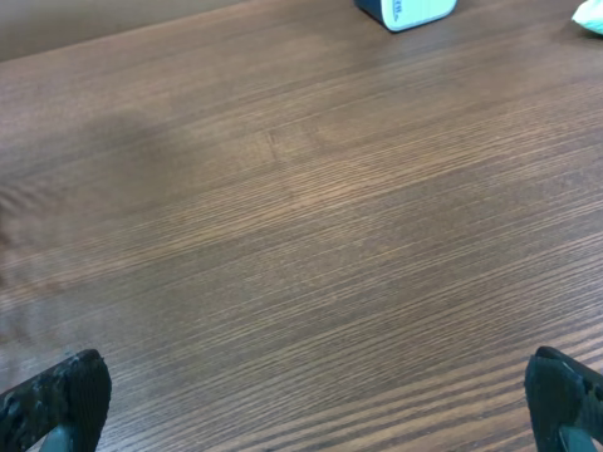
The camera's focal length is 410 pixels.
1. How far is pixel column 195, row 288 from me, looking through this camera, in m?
Close to 0.243 m.
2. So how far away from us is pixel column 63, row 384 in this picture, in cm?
It's roughly 7.9 cm from the lens.
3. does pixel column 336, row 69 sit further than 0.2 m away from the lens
Yes
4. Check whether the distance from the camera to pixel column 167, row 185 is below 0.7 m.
Yes
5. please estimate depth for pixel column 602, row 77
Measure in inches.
12.5 in or so.
